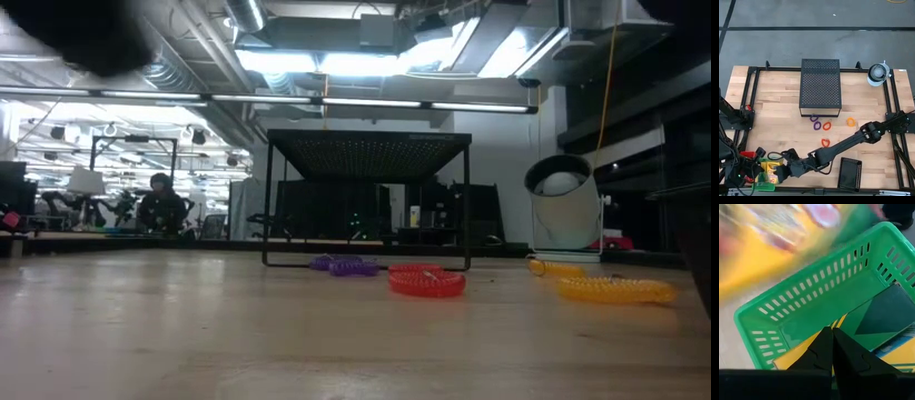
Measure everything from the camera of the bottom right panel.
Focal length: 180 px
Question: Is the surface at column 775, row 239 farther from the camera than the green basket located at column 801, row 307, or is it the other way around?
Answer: surface at column 775, row 239

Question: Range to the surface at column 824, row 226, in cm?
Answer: 21.2

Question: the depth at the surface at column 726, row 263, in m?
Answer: 0.214

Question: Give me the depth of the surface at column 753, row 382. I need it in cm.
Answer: 3.5

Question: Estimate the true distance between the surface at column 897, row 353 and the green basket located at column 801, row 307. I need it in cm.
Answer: 10.7

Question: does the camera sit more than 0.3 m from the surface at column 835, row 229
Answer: No.

